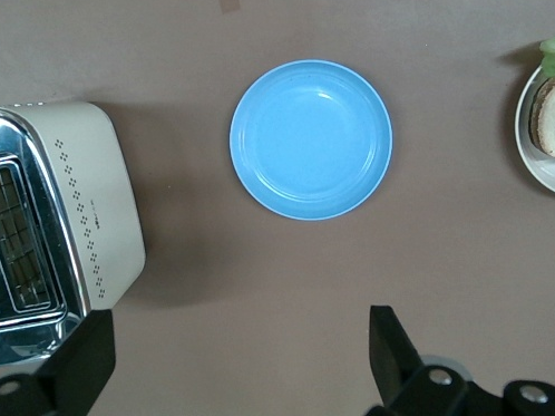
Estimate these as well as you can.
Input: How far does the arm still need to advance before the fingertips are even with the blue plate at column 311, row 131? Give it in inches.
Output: 15.2 inches more.
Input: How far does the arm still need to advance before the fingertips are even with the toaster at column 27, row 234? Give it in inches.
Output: 10.1 inches more.
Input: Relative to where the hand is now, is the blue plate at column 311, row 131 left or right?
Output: The blue plate at column 311, row 131? right.
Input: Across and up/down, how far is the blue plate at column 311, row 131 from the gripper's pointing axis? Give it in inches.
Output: Go 2.3 inches to the right and 2.2 inches up.
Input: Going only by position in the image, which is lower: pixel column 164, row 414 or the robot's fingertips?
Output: In the image, pixel column 164, row 414 appears lower than the robot's fingertips.
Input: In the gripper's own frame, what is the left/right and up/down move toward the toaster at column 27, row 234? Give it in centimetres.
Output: To line the gripper up with the toaster at column 27, row 234 in its own frame, it should move 23.3 centimetres to the left and 4.2 centimetres down.
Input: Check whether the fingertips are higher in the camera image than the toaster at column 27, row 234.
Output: No.
